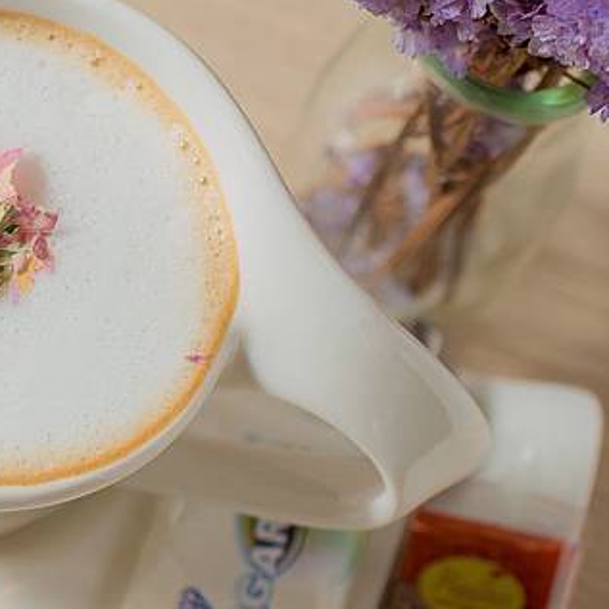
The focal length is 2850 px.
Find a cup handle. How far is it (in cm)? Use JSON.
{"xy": [321, 404], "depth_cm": 47.2}
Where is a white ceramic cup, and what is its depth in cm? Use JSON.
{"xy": [287, 323], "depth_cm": 46.8}
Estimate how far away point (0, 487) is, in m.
0.45
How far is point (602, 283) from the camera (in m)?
0.64
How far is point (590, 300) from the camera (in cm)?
63.5
